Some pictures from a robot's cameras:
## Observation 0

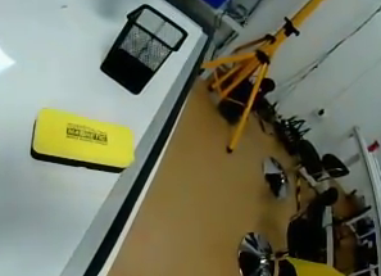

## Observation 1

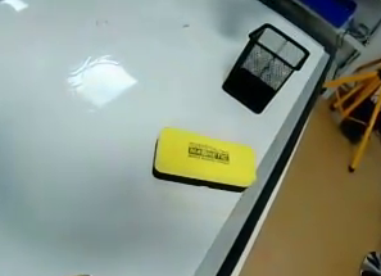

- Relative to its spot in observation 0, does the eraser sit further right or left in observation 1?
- right
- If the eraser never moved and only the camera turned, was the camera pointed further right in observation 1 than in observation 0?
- no
